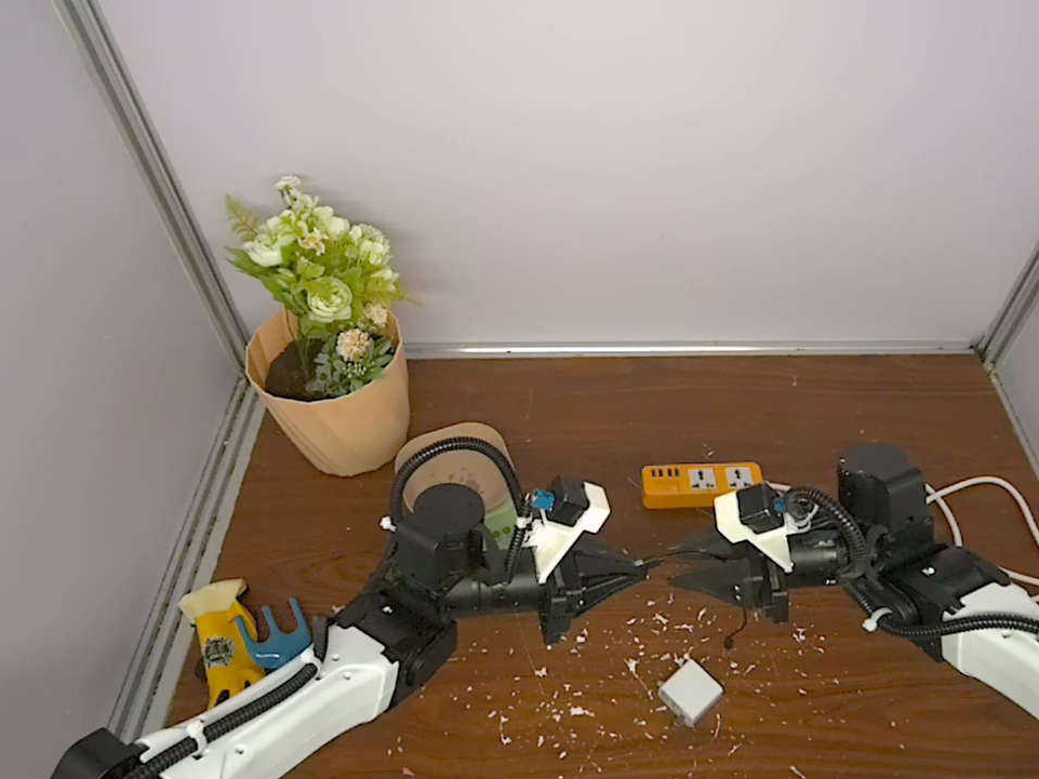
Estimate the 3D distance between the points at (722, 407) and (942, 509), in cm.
32.6
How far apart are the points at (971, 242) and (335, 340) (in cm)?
87.9
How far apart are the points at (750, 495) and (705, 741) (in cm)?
37.1
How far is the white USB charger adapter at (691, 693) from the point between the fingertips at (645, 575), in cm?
22.2
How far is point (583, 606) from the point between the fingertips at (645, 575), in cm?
6.5
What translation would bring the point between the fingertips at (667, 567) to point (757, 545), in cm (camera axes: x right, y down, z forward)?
6.4, -3.3, -7.9
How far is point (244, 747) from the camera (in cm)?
47.8
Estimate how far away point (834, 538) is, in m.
0.663
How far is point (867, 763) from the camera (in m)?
0.843
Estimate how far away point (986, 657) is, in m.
0.551
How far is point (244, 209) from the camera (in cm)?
99.6
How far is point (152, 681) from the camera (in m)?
0.930
